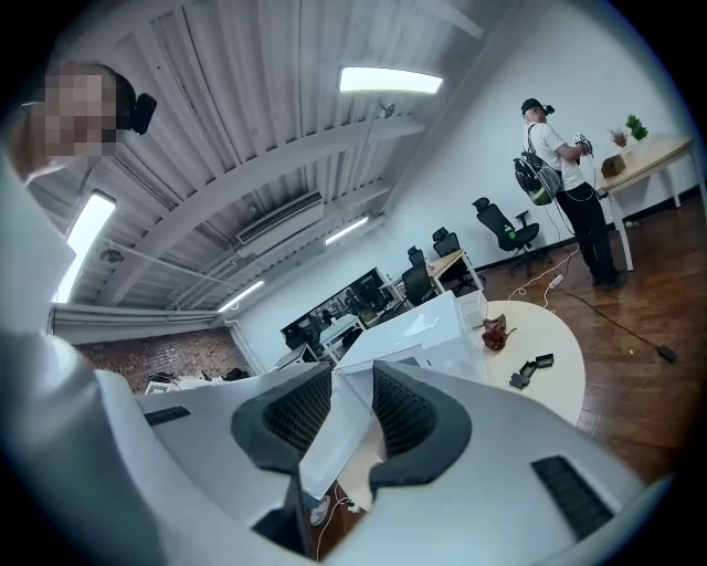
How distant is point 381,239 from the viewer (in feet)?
16.084

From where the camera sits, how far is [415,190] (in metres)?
3.180

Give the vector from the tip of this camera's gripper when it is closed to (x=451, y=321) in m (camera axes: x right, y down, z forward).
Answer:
(0.267, 0.051, 0.279)

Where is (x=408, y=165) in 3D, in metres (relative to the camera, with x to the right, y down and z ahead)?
(1.140, -2.286, 2.813)

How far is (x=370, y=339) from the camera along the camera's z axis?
644 mm

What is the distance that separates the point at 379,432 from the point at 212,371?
13.838 ft

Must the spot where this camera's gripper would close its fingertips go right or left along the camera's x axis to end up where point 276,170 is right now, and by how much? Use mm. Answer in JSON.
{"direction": "left", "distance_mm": 801}

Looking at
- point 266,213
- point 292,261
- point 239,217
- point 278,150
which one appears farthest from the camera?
point 292,261

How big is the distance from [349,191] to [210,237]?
2.857m

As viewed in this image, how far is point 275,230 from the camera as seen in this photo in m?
2.508

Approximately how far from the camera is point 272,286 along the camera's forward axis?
164.75 inches

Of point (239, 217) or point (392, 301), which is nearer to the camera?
point (239, 217)

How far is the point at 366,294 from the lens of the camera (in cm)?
448.1

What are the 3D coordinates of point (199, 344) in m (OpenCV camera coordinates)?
(-3.469, 1.458, 2.914)

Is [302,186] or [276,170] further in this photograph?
[302,186]

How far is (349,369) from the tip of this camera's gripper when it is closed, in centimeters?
50.6

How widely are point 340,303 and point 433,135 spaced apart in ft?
13.815

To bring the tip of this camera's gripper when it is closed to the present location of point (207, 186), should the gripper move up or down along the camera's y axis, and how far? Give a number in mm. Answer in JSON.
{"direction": "up", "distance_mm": 1078}

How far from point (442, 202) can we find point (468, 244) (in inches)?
38.08

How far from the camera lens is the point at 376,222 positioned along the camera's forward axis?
4.636 m

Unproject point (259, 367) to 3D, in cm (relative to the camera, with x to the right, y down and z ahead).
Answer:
(-258.4, 245.2, 406.9)

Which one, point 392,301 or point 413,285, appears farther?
point 392,301

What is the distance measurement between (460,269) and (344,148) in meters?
2.572

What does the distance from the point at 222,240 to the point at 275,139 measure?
5.812 ft

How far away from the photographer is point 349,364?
0.540 meters

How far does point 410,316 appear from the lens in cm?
60.6

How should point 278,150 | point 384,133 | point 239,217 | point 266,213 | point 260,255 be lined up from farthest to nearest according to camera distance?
point 260,255 > point 266,213 > point 239,217 > point 384,133 > point 278,150
